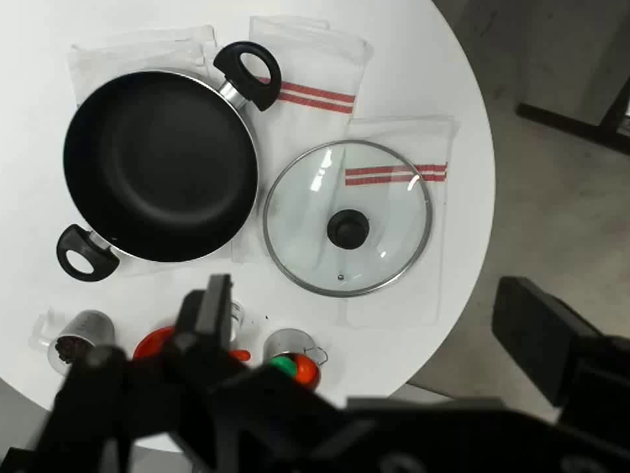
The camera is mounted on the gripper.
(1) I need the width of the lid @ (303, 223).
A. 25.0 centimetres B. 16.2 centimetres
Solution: A.
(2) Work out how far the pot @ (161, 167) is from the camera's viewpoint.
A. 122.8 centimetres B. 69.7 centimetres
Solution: B.
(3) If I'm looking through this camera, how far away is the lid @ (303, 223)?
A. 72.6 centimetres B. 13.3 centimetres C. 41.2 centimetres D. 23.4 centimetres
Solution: A.
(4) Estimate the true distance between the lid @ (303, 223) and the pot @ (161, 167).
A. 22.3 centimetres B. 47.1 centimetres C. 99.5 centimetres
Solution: A.
